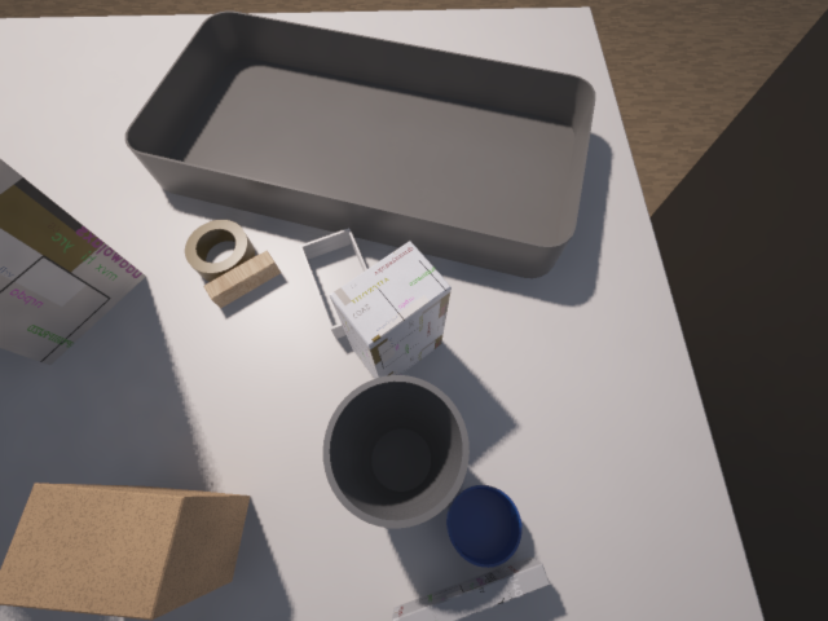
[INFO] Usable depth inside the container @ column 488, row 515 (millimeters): 20
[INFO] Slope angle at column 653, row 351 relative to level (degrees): 0
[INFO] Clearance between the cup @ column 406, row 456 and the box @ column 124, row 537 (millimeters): 68
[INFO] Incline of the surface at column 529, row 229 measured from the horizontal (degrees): 0
